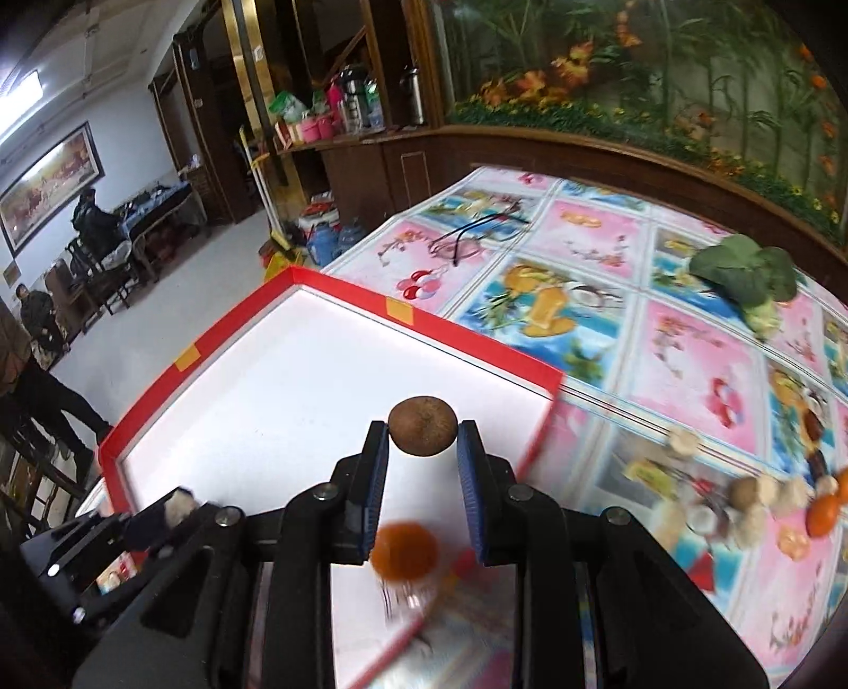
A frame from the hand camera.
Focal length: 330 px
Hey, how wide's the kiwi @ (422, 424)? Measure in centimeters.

2.5 cm or so.

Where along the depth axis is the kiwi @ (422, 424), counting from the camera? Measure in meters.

0.114 m.

